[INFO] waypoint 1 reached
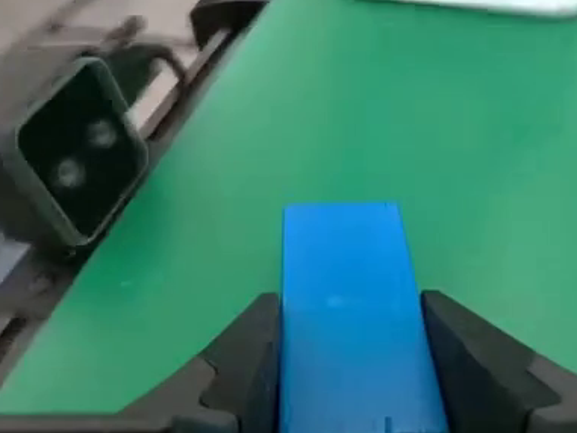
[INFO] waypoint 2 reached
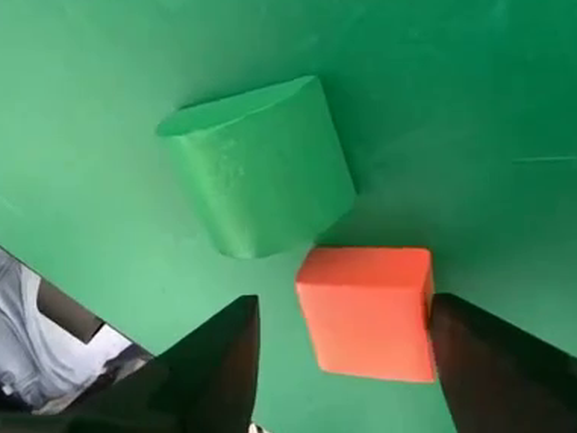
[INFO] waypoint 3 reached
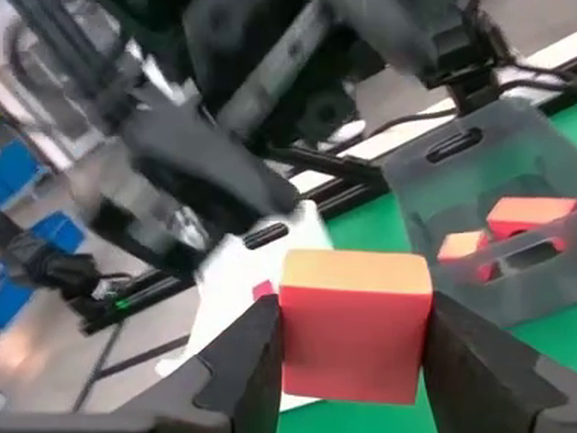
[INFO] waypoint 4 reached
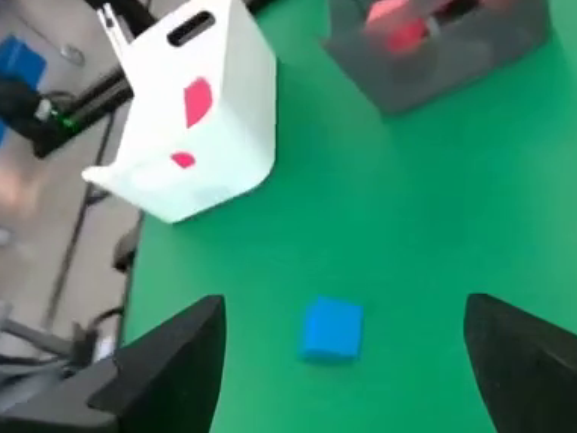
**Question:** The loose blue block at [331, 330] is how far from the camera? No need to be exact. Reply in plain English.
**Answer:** The loose blue block at [331, 330] appears at a camera distance of 260 millimeters.

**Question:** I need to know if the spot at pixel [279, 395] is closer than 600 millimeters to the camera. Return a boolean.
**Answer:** true

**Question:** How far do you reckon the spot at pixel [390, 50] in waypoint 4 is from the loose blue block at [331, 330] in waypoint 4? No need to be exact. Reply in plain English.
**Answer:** Between the spot at pixel [390, 50] in waypoint 4 and the loose blue block at [331, 330] in waypoint 4, the distance is 166 millimeters.

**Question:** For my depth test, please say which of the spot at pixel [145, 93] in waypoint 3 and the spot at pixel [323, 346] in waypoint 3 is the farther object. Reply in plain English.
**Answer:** For the spot at pixel [145, 93] in waypoint 3 versus the spot at pixel [323, 346] in waypoint 3, the deeper object is the spot at pixel [145, 93] in waypoint 3.

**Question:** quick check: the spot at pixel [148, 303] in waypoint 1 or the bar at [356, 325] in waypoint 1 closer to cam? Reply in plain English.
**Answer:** Comparing the spot at pixel [148, 303] in waypoint 1 with the bar at [356, 325] in waypoint 1, the nearer to the camera is the bar at [356, 325] in waypoint 1.

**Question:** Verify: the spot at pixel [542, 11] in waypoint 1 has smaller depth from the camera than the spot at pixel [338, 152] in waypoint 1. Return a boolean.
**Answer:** false

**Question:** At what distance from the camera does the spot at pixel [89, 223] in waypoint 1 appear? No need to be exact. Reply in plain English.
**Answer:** The spot at pixel [89, 223] in waypoint 1 is at a depth of 141 millimeters.

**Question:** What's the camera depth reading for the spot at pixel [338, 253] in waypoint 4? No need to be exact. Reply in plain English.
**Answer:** Looking through the camera, the spot at pixel [338, 253] in waypoint 4 is about 303 millimeters away.

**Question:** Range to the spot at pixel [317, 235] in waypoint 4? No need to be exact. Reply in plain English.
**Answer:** The z-distance from the camera to the spot at pixel [317, 235] in waypoint 4 is 321 millimeters.

